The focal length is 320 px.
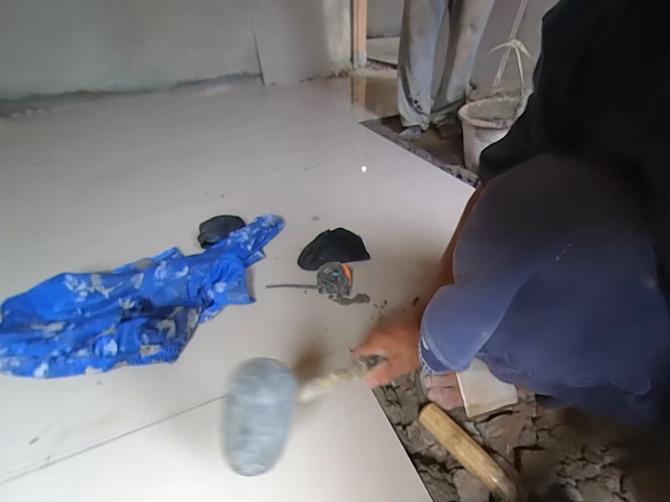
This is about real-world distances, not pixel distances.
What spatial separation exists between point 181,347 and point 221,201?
57.8 cm

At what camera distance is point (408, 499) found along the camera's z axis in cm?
37.1

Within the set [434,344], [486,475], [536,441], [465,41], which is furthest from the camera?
[465,41]

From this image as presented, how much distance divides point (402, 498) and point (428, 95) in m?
1.448

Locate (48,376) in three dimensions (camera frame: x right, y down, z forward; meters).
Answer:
(-0.460, 0.201, 0.513)

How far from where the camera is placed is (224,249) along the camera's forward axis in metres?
0.710

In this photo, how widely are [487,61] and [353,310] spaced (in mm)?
1231

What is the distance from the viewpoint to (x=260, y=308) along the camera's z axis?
0.622 m

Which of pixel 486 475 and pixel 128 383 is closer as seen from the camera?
pixel 486 475

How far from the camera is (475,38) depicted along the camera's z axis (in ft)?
3.857

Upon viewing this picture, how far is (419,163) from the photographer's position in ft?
3.814

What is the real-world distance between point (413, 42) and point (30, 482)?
4.900ft

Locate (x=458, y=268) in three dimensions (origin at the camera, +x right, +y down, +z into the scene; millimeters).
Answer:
(98, 14, 255)

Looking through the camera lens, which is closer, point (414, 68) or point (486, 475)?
point (486, 475)

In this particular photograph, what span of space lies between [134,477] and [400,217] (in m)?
0.920

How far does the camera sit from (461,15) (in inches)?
43.97

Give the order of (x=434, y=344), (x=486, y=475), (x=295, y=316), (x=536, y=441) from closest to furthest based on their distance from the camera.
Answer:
(x=434, y=344), (x=486, y=475), (x=536, y=441), (x=295, y=316)

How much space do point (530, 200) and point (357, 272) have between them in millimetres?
452

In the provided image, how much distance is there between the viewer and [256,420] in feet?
0.799

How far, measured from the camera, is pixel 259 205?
1036mm

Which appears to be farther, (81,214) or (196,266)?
(81,214)

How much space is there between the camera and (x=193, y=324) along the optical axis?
0.569 m

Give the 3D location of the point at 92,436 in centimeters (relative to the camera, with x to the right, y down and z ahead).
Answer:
(-33.1, 25.4, 43.8)
